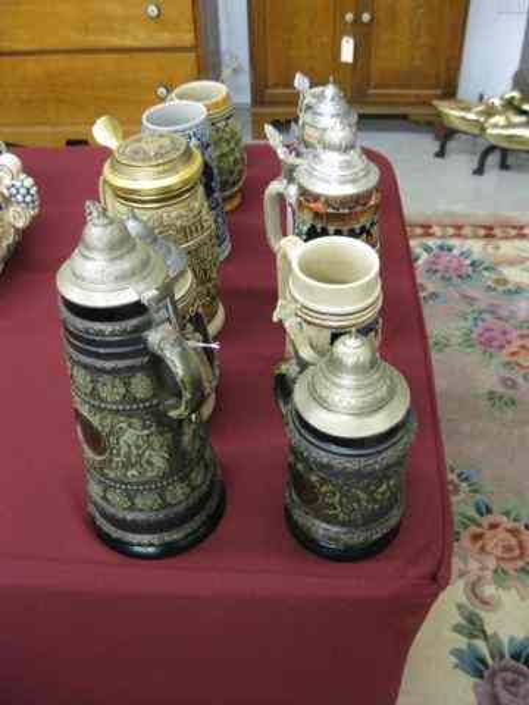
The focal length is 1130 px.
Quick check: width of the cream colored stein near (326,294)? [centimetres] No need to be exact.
11 cm.
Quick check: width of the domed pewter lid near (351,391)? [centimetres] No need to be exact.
8 cm.
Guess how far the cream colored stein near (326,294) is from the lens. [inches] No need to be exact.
34 in.
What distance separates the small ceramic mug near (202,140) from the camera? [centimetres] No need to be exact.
104 cm.
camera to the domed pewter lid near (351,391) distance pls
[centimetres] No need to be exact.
78 cm.
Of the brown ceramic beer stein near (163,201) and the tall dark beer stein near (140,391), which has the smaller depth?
The tall dark beer stein.
